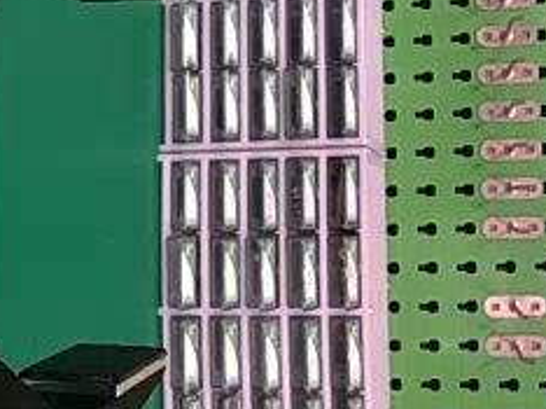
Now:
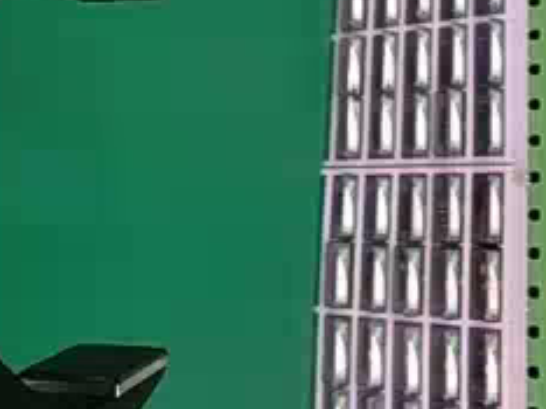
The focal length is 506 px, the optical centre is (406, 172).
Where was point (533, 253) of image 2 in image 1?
[391, 230]
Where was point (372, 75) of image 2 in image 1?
[211, 48]
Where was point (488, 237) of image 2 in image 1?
[345, 223]
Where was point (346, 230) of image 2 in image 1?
[190, 222]
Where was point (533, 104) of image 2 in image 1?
[388, 78]
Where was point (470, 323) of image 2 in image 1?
[329, 312]
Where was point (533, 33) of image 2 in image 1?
[387, 4]
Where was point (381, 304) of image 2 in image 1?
[233, 300]
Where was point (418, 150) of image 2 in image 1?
[268, 133]
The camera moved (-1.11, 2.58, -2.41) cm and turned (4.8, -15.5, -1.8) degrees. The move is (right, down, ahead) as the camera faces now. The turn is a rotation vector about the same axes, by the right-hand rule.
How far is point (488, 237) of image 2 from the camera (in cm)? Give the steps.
Match in image 1: (345, 223)
Lens distortion: small
With the camera's turn undone = (345, 223) rotated by (-4.8, 15.5, 1.8) degrees = (481, 267)
Shift in y = 267 - 237 = 30 px
Pixels from centre = 267 - 172 = 95 px
Depth = (focal length × move down - pixels from centre × move ahead) / shift = (506 × 2.58 - 95 × (-2.41)) / 30 = (1305.48 - (-228.95)) / 30 = 1534.43 / 30 = 51.1 cm
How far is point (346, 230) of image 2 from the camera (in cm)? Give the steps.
Match in image 1: (190, 222)
Lens distortion: small
With the camera's turn undone = (190, 222) rotated by (-4.8, 15.5, 1.8) degrees = (335, 256)
Shift in y = 256 - 230 = 26 px
Pixels from centre = 256 - 172 = 84 px
Depth = (focal length × move down - pixels from centre × move ahead) / shift = (506 × 2.58 - 84 × (-2.41)) / 26 = (1305.48 - (-202.44)) / 26 = 1507.92 / 26 = 58.0 cm
